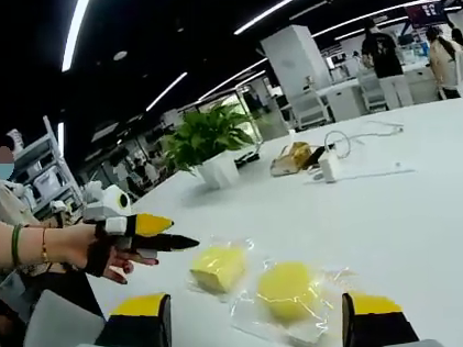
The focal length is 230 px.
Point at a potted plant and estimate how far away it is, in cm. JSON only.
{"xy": [199, 146], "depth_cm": 82.7}
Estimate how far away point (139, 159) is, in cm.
531.2
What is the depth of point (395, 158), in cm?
49.8
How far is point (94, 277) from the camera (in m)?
0.701
